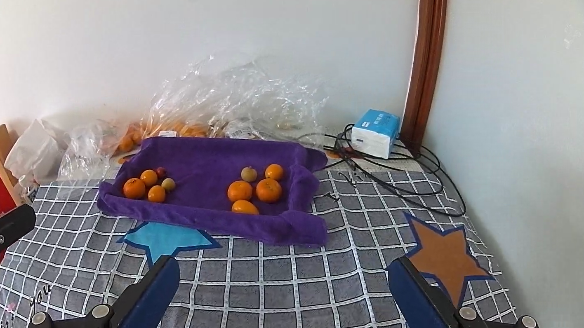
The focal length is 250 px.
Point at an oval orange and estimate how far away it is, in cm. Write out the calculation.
Position in the image: (239, 189)
Edge pixels: (227, 192), (252, 189)
Apparent size = √((252 - 227)² + (192 - 189)²) = 25 px
Physical size ≈ 4.0 cm
Depth = focal length · physical size / apparent size = 250 · 4.0 / 25 = 40.0 cm
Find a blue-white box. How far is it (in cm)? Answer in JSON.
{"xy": [374, 135], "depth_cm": 51.1}
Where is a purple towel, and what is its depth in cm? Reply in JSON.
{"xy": [202, 167], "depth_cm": 48.7}
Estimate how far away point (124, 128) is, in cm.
52.8
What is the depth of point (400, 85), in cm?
60.4
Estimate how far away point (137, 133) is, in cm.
56.5
